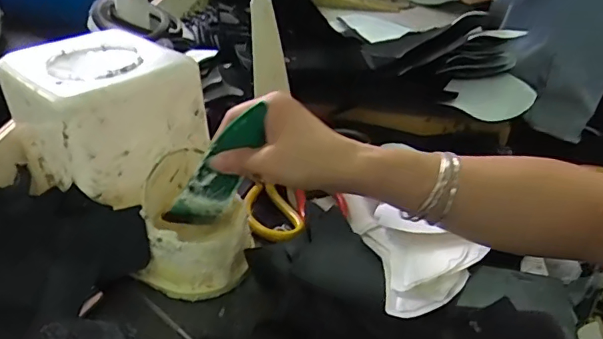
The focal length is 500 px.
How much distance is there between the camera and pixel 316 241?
46.6cm

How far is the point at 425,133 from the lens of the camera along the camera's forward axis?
0.691 meters

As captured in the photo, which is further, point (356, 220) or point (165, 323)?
point (356, 220)

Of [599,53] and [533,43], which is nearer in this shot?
[533,43]

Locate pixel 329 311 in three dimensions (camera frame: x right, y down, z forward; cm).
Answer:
(2.3, 11.6, 41.1)

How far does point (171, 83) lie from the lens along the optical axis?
0.449 meters

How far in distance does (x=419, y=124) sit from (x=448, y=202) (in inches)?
12.35

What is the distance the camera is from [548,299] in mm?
454

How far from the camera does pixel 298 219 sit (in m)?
0.520

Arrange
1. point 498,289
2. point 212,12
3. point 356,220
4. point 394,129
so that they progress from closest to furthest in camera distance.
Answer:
1. point 498,289
2. point 356,220
3. point 394,129
4. point 212,12

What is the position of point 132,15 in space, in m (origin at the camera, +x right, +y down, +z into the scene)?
(-0.201, -0.183, 0.599)

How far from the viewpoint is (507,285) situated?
1.525 feet

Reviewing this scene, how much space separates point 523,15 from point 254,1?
464mm

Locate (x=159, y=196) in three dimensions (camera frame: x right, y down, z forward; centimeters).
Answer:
(-13.2, 2.5, 46.9)

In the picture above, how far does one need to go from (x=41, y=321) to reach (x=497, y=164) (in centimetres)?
36.7

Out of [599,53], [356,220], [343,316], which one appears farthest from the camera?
[599,53]

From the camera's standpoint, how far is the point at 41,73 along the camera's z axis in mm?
443

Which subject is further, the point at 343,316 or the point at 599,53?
the point at 599,53

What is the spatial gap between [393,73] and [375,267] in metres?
0.279

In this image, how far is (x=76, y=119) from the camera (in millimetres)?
399

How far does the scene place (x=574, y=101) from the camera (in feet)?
3.074

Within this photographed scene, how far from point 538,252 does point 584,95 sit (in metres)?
0.678

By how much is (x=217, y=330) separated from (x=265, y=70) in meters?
0.258
